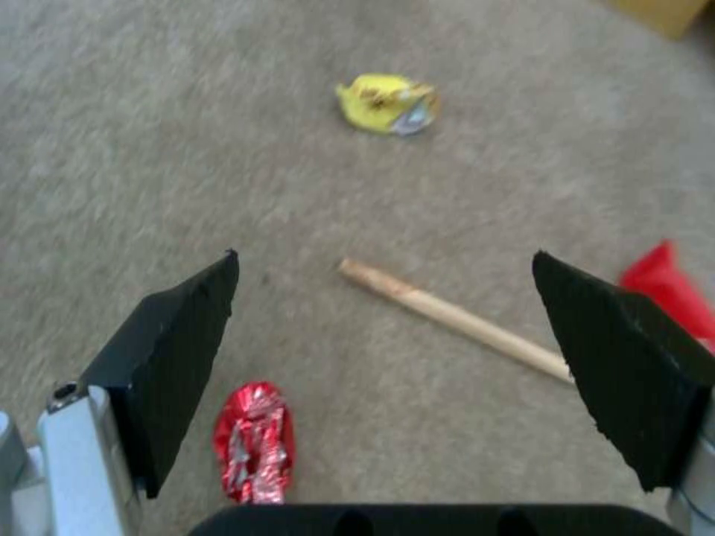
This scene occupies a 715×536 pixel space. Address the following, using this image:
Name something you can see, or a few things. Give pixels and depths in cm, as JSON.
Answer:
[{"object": "crumpled wrapper", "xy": [252, 441], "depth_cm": 24.0}, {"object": "stick", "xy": [454, 318], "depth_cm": 33.2}]

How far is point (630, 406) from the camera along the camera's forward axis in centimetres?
8.2

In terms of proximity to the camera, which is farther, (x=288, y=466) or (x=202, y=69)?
(x=202, y=69)

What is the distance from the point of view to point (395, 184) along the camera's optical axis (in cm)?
38.5

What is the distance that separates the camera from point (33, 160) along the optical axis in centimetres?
32.2

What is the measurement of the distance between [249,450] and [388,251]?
18.4 centimetres

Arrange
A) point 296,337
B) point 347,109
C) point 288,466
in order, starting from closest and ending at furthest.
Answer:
point 288,466 → point 296,337 → point 347,109

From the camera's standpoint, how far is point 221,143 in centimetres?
36.5

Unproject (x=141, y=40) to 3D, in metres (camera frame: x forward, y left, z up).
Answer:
(0.394, 0.238, 0.188)

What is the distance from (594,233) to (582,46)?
26.6 cm

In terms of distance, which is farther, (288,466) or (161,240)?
(161,240)

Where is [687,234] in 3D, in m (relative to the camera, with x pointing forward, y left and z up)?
(0.443, -0.409, 0.032)

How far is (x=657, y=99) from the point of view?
1.751 feet

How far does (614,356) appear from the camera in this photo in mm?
86

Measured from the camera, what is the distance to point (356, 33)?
45.2cm

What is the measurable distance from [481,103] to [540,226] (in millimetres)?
141

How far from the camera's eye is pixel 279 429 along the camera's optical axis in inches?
9.55

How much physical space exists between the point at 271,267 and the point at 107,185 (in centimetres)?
15.9
